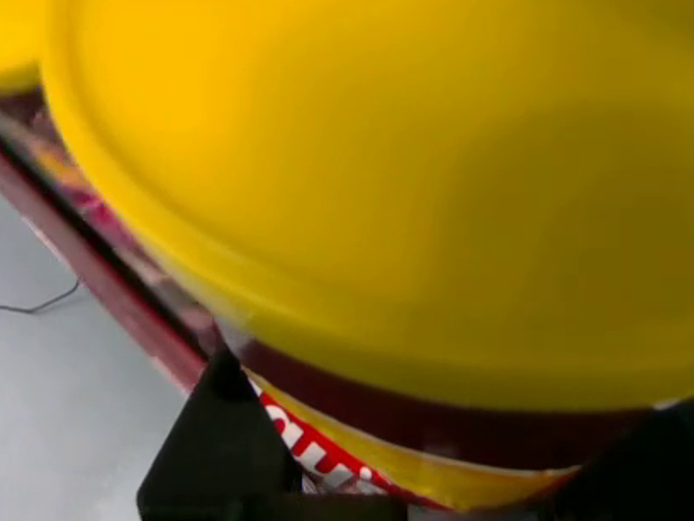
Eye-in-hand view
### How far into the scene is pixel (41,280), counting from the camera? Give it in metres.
1.43 m

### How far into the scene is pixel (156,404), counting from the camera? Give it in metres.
1.25 m

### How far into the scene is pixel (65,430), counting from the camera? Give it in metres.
1.25 m

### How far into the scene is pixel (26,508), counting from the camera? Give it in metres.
1.18 m

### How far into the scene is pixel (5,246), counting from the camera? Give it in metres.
1.48 m

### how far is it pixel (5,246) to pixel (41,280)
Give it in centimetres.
16 cm

